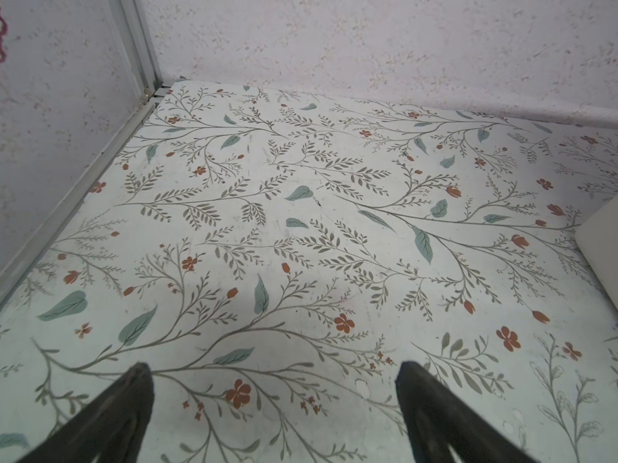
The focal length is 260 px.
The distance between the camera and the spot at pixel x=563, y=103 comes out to 17.7 inches.
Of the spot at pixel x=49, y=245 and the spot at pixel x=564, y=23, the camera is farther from the spot at pixel x=564, y=23.
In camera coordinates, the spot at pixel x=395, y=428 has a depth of 6.9 inches.
